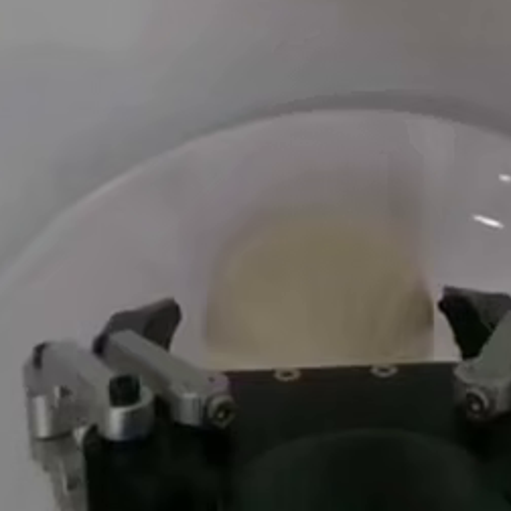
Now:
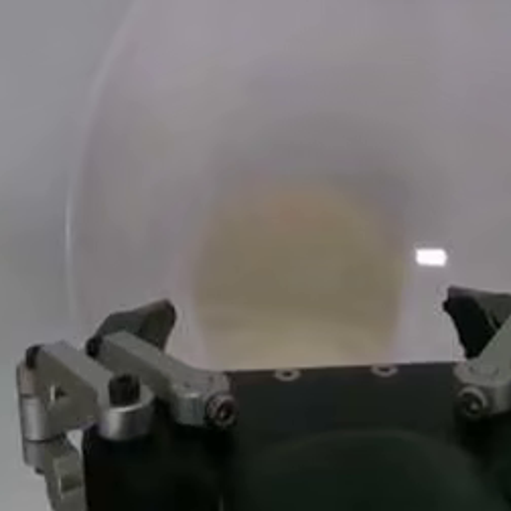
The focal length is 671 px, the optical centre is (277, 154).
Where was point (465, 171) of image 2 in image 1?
hidden
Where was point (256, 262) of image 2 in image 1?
out of view
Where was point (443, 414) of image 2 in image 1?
on the gripper
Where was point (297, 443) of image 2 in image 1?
on the gripper
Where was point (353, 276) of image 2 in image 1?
out of view
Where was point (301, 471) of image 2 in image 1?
on the gripper
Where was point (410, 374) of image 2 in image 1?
on the gripper
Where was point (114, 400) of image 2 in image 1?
on the gripper
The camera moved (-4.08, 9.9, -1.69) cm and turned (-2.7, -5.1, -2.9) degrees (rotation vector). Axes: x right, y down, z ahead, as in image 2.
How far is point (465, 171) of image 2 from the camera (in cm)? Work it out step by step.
Match in image 1: hidden, so can't triangulate
Estimated depth ~ 25.7 cm
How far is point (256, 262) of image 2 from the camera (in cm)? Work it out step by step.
Match in image 1: out of view, so can't triangulate
Estimated depth ~ 25.6 cm
